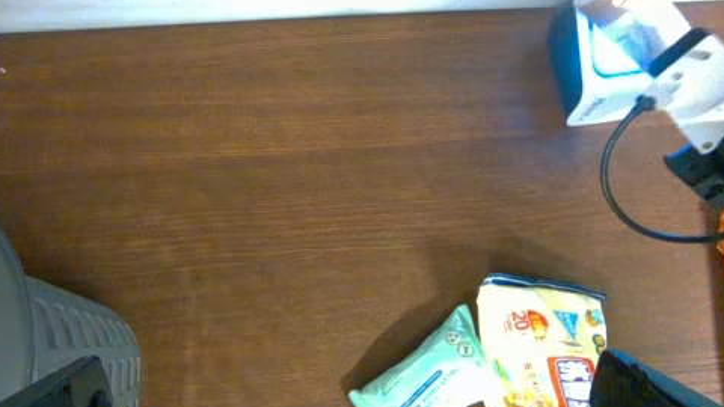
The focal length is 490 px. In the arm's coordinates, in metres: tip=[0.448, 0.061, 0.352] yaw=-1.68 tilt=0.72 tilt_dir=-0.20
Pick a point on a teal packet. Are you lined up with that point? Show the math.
Teal packet: at (411, 403)
Spot straight below the gripper: (324, 347)
Offset right in the image ≈ 0.074 m
Offset up in the image ≈ -0.045 m
Image right, in the arm's axes = (cos(yaw), sin(yaw)) = (cos(-1.68), sin(-1.68)) = (-0.109, -0.994)
Image up, in the arm's axes = (-sin(yaw), cos(yaw)) = (0.994, -0.109)
Move = offset right × image right + offset up × image up = 0.074 × (-0.109, -0.994) + (-0.045) × (0.994, -0.109) = (-0.053, -0.069) m
New position = tip + move = (0.448, 0.061) + (-0.053, -0.069) = (0.395, -0.008) m
Distance to move = √((-0.053)² + (-0.069)²) = 0.087 m
Lined up (within 0.02 m)? 0.087 ≥ 0.02, so no
